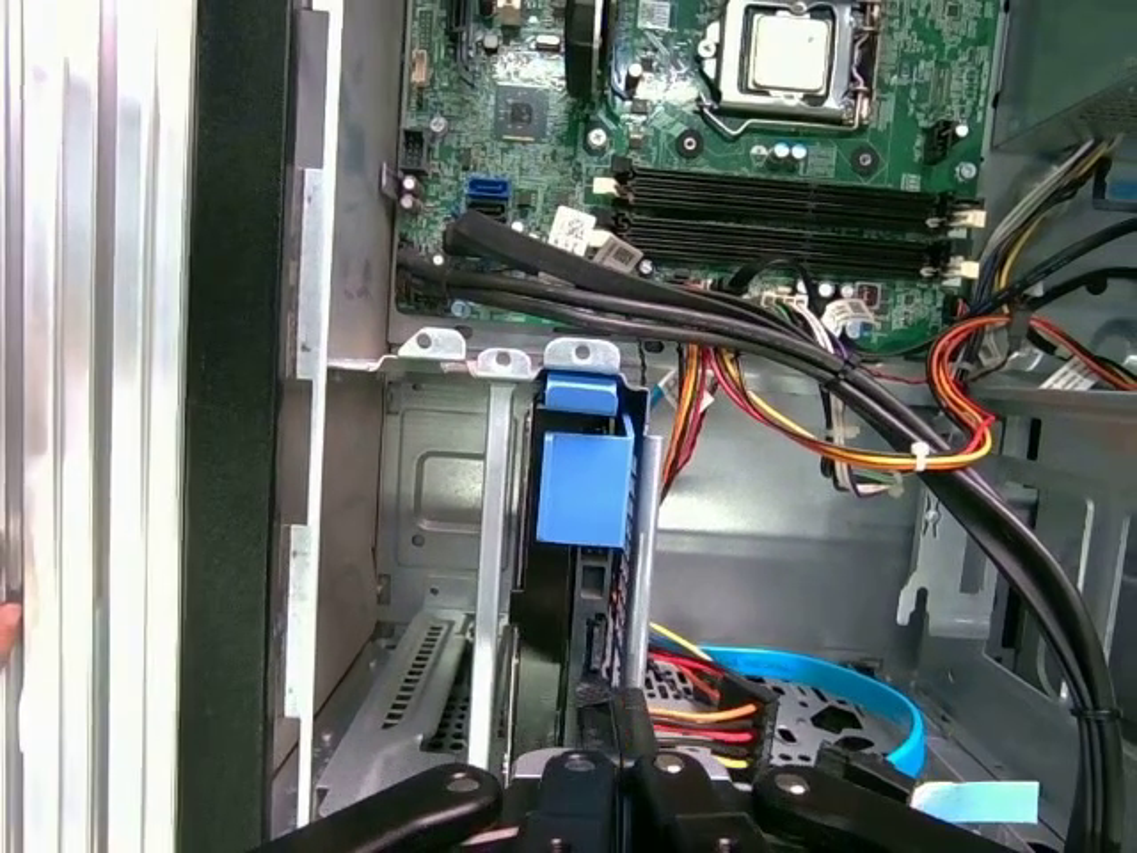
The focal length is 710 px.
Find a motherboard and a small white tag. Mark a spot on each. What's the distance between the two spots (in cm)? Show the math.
Motherboard: at (713, 137), depth ~ 29.6 cm
Small white tag: at (571, 231), depth ~ 23.1 cm
Offset in the image plane ~ 8.5 cm
Depth offset = 29.6 - 23.1 = 6.5 cm
Straight-line distance = sqrt(offset in the image plane**2 + depth offset**2) = sqrt(8.5**2 + 6.5**2) = 10.7 cm
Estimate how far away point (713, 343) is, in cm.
24.0
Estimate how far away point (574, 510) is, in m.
0.166
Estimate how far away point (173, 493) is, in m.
0.148
